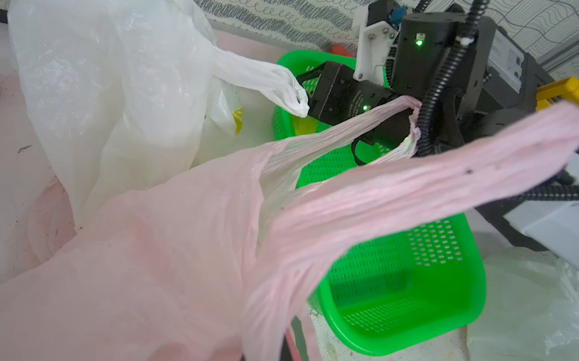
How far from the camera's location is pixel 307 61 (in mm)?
418

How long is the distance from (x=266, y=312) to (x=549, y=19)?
83.2cm

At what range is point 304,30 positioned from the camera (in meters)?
0.562

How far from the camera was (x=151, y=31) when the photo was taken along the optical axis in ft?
0.669

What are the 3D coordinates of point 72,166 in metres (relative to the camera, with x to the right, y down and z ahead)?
(-0.201, -0.013, 0.248)

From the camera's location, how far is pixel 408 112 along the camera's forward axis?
26.7 centimetres

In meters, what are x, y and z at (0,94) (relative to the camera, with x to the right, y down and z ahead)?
(-0.339, -0.095, 0.305)

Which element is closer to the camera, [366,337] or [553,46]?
[366,337]

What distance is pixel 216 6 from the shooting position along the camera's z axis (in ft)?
1.612

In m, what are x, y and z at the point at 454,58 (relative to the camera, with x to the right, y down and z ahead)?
(0.122, -0.086, 0.223)

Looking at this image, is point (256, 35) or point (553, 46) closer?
point (256, 35)

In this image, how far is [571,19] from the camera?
63.1 cm

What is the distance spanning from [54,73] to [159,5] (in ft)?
0.322

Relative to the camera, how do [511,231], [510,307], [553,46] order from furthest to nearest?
[553,46] > [510,307] > [511,231]

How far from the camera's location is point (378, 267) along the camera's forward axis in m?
0.459

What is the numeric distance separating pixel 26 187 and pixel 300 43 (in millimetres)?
506

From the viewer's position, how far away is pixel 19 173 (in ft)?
0.948

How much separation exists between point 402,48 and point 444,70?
4.2 cm

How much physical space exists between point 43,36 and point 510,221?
0.380m

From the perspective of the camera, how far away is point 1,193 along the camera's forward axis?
0.907 feet

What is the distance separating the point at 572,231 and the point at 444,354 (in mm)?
316

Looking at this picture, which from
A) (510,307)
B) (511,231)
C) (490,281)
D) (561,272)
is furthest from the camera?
(490,281)

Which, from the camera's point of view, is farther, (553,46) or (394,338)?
(553,46)
